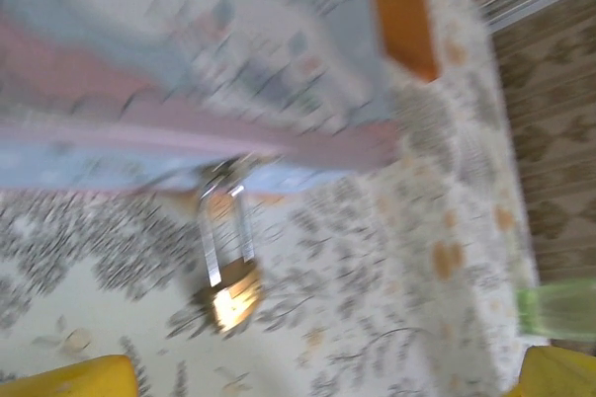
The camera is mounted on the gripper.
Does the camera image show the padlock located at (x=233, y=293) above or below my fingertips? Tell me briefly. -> In the camera image, the padlock located at (x=233, y=293) is above the fingertips.
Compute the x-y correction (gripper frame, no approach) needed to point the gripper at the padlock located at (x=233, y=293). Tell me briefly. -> Move the gripper 1.6 in left and 1.1 in down.
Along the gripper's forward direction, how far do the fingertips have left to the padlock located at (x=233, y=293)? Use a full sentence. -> The along-axis distance from the fingertips to the padlock located at (x=233, y=293) works out to 2.9 in.
